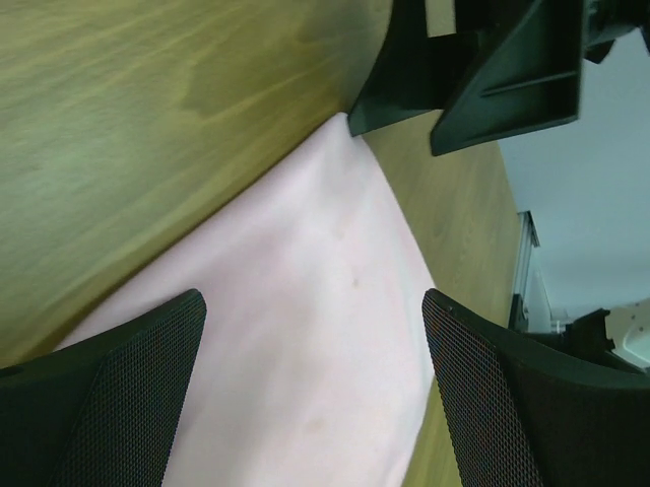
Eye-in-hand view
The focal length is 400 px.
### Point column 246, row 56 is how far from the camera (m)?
0.209 m

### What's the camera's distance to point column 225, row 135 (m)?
0.192 m

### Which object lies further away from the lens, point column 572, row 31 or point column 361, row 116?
point column 361, row 116

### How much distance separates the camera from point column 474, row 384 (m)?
0.099 m

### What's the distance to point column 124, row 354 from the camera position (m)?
0.092 m

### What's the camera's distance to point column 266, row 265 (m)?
0.200 m

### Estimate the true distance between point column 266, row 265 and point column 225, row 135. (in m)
0.066 m

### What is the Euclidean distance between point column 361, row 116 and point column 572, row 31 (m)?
0.127 m

